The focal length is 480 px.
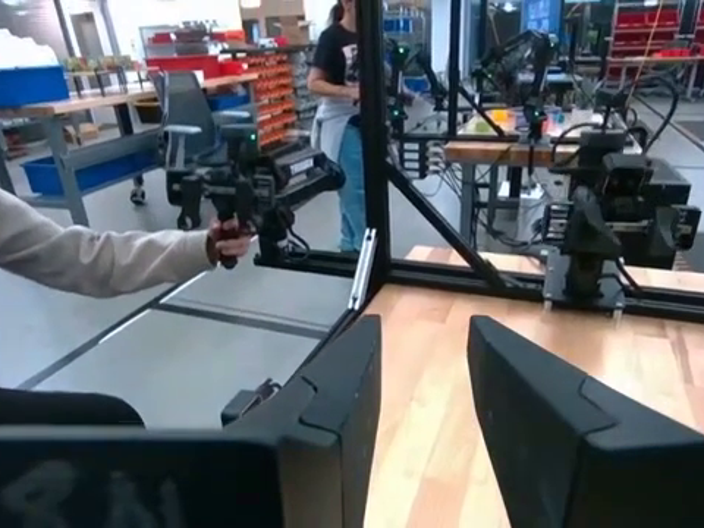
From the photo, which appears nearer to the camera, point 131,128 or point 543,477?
point 543,477

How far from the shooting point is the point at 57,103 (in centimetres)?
259.2

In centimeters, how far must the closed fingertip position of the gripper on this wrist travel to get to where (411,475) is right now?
45.8

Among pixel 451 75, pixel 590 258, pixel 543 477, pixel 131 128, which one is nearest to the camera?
pixel 543 477

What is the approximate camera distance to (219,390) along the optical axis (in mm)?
1884

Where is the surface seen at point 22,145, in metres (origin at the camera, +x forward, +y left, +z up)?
(3.926, 2.650, 0.953)

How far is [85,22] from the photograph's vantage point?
14.938 feet

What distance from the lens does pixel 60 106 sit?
254.4 centimetres

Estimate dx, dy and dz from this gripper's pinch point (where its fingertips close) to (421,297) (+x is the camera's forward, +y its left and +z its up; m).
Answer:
(0.761, -0.113, -0.042)

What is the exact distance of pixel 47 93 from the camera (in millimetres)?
2608

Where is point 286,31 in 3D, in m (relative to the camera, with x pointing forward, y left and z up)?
(4.582, 0.621, 2.237)

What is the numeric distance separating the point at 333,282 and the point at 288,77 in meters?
2.64

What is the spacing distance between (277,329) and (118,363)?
69.9 cm

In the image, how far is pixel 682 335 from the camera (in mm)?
699

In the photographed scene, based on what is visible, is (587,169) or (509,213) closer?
(587,169)

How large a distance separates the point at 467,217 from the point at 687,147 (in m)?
3.91

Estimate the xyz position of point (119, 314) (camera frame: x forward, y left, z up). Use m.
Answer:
(2.487, 1.185, -0.258)

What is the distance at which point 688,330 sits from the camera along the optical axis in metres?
0.71

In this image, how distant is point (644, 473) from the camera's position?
4.8cm

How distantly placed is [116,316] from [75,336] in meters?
0.21

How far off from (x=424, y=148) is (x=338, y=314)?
89.4 cm

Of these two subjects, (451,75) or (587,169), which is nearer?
(587,169)

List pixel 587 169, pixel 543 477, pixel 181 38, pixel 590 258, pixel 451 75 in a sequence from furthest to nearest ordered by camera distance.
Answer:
1. pixel 181 38
2. pixel 451 75
3. pixel 590 258
4. pixel 587 169
5. pixel 543 477

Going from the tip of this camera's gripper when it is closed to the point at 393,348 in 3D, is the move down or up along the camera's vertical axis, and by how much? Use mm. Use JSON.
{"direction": "down", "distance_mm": 111}

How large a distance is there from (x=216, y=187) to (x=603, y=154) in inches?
23.67

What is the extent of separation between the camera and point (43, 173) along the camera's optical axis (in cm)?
278.0

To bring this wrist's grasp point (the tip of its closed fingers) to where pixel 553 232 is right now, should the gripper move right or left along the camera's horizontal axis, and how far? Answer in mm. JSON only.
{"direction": "right", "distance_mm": 251}
